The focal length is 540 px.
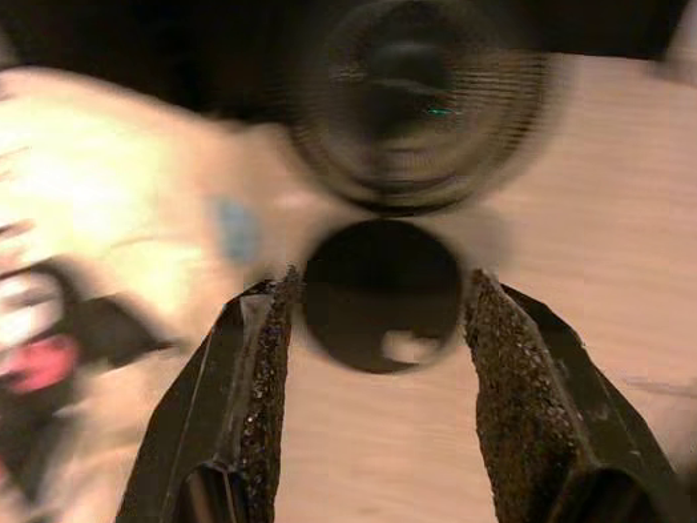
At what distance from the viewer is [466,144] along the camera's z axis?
2.156 ft

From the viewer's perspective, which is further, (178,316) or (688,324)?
(688,324)

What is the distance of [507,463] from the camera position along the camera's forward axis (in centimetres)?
8.7

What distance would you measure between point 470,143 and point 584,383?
24.02 inches

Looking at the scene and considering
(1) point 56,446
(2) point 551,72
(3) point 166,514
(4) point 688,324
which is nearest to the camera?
(3) point 166,514

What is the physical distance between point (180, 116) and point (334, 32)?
19.8 cm

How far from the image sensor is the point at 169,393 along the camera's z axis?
0.079 m

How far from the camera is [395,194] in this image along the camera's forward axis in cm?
69.7

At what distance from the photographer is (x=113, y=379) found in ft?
1.349

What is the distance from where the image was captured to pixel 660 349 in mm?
876

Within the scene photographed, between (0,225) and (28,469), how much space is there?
0.696ft

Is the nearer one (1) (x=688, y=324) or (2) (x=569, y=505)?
(2) (x=569, y=505)

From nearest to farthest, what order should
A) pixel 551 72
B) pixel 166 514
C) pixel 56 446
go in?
pixel 166 514 → pixel 56 446 → pixel 551 72

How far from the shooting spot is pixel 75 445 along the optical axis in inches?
14.88

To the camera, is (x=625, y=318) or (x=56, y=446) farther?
(x=625, y=318)

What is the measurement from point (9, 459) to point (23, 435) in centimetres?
1.5

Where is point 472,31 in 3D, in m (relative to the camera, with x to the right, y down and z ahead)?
(0.134, -0.249, 0.578)

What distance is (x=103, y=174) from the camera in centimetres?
50.2

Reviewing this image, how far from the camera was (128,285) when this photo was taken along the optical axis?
1.474 ft

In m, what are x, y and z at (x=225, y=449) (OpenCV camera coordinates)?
(-0.016, 0.024, 0.070)

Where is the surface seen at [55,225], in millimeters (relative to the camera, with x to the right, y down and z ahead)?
(-253, -31, 456)

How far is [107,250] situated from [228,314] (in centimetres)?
40.7
